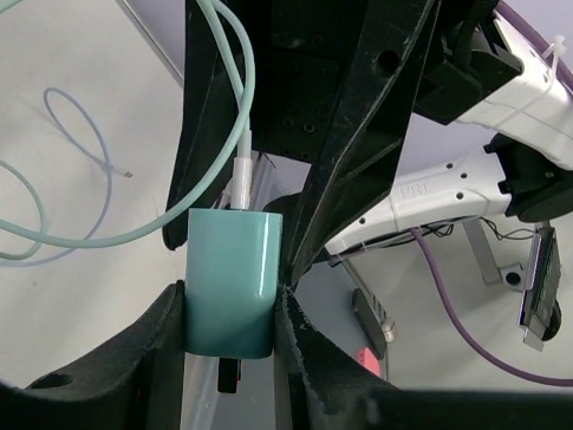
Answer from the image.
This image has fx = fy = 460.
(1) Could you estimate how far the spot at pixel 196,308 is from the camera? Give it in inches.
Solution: ~5.0 in.
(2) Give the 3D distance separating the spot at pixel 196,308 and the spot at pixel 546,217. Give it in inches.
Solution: ~18.0 in.
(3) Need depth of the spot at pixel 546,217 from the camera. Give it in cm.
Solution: ~48.4 cm.
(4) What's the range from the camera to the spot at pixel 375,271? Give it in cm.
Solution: ~108.8 cm.
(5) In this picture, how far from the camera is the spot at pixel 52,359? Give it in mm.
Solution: ~349 mm.
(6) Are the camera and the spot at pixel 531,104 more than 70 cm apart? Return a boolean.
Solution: False
